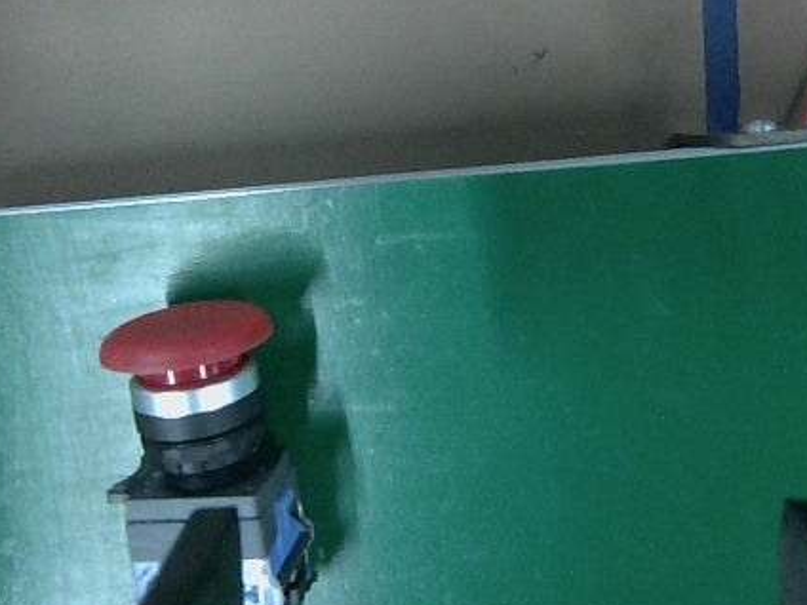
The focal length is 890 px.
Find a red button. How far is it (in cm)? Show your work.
Pixel: (183, 347)
Endpoints: (99, 358), (271, 333)
Span in pixels = sqrt((271 - 99)^2 + (358 - 333)^2) = 174 px
Physical span: about 3.9 cm
Distance from the camera = focal length * physical span / span in pixels = 890 * 3.9 / 174 = 19.9 cm
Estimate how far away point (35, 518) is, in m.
0.24
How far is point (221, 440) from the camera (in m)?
0.21
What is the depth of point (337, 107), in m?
0.29
